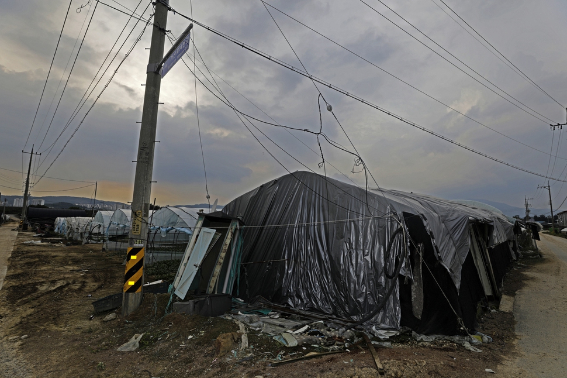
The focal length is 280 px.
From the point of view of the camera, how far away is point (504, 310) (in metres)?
7.82

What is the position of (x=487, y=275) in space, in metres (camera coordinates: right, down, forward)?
(6.71, 2.84, 9.35)

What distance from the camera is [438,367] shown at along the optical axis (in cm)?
424

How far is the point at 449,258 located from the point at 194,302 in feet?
18.2

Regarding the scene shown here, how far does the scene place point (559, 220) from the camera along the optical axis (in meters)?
68.9

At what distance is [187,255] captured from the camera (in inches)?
290

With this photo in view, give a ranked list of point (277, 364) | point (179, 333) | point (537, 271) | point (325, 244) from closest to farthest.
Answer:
point (277, 364) < point (179, 333) < point (325, 244) < point (537, 271)

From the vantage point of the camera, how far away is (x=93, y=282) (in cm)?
1020

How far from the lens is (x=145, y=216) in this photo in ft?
21.4

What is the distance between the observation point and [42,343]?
518cm

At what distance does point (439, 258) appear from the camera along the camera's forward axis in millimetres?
5871

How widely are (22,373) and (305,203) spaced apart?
6.51 meters

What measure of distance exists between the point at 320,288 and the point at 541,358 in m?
4.13

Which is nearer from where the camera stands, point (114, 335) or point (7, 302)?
point (114, 335)

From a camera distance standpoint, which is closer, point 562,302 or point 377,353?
point 377,353

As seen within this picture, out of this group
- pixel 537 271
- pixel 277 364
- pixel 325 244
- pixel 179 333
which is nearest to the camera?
pixel 277 364

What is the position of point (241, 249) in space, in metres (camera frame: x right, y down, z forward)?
(-1.26, 1.83, 8.57)

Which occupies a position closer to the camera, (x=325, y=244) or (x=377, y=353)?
(x=377, y=353)

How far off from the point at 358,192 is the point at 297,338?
4081mm

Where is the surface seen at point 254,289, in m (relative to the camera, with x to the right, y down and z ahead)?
(-0.81, 2.82, 7.97)

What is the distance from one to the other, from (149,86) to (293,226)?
5109mm

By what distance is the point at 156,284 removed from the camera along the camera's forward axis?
26.0 feet

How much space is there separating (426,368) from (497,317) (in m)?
4.67
